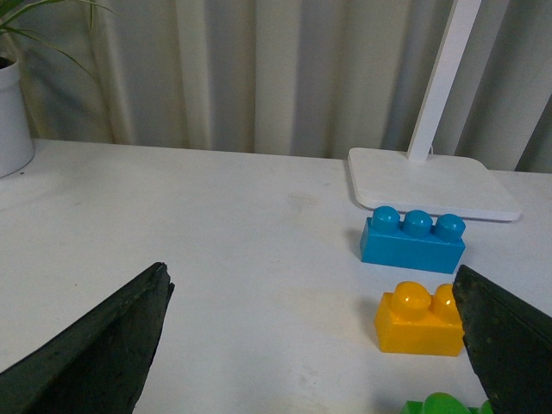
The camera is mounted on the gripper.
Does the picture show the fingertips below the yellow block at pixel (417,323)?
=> No.
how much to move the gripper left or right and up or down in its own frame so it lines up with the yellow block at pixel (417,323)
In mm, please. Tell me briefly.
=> Move 95 mm right and 132 mm down.
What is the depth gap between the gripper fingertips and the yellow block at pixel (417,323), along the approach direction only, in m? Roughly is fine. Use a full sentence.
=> The forward offset of the yellow block at pixel (417,323) from the gripper's fingertips along the gripper's pointing direction is 0.10 m.
